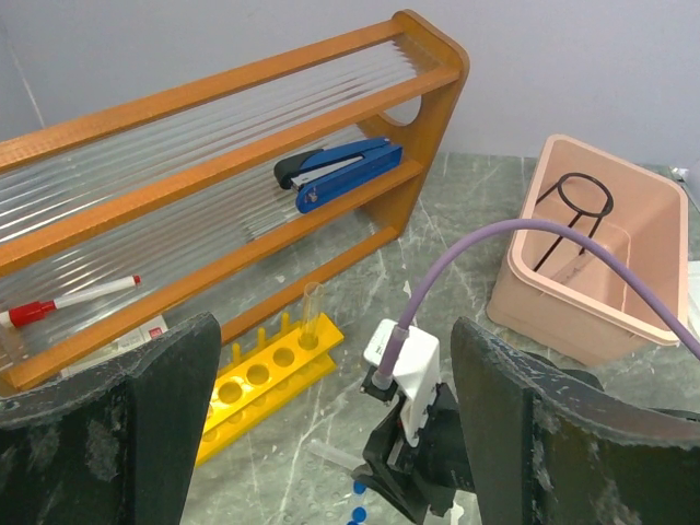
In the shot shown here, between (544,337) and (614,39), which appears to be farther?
(614,39)

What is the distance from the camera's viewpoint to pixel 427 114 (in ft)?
1.758

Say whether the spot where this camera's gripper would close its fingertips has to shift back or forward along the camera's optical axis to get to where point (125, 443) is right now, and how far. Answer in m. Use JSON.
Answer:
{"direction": "back", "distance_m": 0.063}

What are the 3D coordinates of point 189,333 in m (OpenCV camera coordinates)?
(-0.041, 0.018, 0.121)

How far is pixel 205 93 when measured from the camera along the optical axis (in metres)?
0.397

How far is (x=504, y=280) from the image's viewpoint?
1.907 ft

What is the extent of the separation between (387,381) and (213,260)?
0.263m

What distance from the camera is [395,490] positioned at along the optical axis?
351 mm

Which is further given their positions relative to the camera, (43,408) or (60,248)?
(60,248)

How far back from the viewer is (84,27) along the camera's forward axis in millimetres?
617

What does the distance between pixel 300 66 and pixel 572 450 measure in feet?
1.445

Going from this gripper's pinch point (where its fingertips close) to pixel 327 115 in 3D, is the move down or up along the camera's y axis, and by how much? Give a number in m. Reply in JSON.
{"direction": "up", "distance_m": 0.146}

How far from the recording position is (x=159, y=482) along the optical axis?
10.2cm

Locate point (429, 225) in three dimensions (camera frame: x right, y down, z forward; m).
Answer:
(0.126, -0.058, 0.747)

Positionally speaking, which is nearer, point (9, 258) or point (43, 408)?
point (43, 408)

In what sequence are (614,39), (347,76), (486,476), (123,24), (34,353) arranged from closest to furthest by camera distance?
(486,476) → (34,353) → (347,76) → (123,24) → (614,39)

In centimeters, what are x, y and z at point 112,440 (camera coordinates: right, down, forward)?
(-4.2, 3.1, 8.2)

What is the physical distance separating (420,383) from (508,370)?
0.736 feet

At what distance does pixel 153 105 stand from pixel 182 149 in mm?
45

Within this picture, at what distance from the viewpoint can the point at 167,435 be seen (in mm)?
106

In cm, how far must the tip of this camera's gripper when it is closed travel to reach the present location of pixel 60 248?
24.1

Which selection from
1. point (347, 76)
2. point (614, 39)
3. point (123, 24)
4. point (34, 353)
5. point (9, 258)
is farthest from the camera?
point (614, 39)

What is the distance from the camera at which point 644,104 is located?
32.01 inches

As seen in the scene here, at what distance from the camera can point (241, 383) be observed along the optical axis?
46.8 cm

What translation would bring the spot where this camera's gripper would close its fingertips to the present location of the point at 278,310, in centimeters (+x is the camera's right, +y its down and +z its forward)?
(-8.7, 4.3, 45.7)

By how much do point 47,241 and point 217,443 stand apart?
29.3 centimetres

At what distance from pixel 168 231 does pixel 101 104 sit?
360 millimetres
